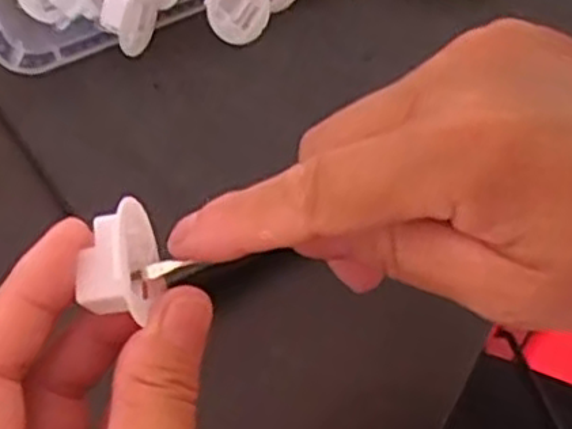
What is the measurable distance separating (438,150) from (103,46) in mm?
267

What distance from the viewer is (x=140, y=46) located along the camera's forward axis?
0.416 meters

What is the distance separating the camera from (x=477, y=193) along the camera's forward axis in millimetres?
188

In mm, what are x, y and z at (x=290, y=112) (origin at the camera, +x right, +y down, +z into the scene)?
(2, -46, 387)

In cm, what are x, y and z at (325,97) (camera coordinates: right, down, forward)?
(1.8, -5.3, 39.2)

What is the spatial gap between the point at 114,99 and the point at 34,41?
0.051 meters

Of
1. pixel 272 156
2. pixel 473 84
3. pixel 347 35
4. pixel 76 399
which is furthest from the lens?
pixel 347 35

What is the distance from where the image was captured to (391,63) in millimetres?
407

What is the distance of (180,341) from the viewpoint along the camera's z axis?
0.217 metres

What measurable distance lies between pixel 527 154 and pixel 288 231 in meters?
0.058

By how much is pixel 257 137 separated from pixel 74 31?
11.0cm

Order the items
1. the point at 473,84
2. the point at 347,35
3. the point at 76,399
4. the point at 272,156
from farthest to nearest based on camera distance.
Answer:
the point at 347,35 > the point at 272,156 > the point at 76,399 > the point at 473,84

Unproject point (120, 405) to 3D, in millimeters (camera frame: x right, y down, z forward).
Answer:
(-41, 47, 209)

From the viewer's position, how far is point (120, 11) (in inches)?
15.82

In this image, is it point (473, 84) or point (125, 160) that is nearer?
point (473, 84)

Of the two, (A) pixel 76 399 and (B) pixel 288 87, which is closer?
(A) pixel 76 399

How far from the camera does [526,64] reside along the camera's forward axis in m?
0.197

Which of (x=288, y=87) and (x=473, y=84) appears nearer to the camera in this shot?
(x=473, y=84)

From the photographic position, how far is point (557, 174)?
7.31 inches

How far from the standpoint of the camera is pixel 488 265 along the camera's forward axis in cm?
20.2

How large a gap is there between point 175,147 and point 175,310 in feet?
0.574

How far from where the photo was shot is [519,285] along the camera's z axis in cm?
19.8
